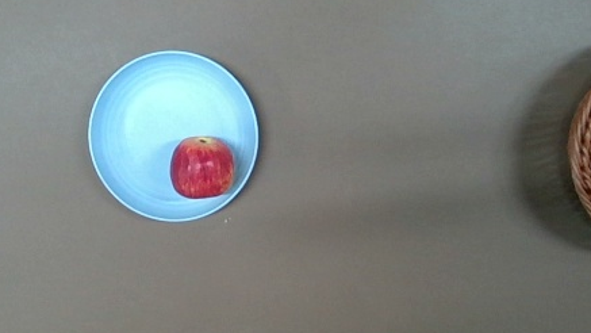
<question>Can you estimate how wide the apple actually is?</question>
<answer>Looks like 7.0 centimeters.</answer>
<question>Determine whether the blue plate is narrower than 9 centimeters. Return a boolean.</question>
<answer>False</answer>
